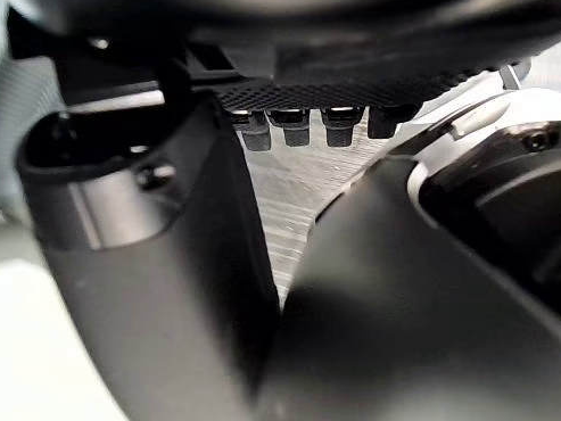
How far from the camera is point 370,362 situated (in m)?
0.062

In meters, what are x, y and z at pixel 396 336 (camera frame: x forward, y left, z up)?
(0.059, -0.020, -0.022)

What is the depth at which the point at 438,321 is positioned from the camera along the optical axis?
0.053 meters

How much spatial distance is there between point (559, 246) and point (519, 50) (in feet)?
0.150

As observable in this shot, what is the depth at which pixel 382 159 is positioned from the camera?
0.129 meters

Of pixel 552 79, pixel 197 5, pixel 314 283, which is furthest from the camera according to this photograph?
pixel 552 79

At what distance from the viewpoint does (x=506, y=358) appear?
4.2 centimetres

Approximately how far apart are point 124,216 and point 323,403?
2.06 inches

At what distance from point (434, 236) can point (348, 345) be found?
0.097ft

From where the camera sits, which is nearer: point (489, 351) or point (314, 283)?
point (489, 351)

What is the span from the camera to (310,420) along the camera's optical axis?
0.068 metres

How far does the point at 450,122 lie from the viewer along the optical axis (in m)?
0.114

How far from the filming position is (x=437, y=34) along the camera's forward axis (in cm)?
4.4

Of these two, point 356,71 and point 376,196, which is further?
point 376,196

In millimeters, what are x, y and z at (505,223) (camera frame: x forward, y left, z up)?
(89, -61, -4)

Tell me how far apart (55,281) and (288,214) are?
59.5 centimetres

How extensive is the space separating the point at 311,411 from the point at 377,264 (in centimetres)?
3.5

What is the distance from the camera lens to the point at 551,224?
0.085 metres

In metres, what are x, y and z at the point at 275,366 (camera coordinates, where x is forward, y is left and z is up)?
(0.077, 0.001, -0.035)

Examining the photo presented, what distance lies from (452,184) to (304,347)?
66 millimetres

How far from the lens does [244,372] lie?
0.063 metres

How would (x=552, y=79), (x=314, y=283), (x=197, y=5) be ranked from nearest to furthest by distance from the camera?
(x=197, y=5), (x=314, y=283), (x=552, y=79)
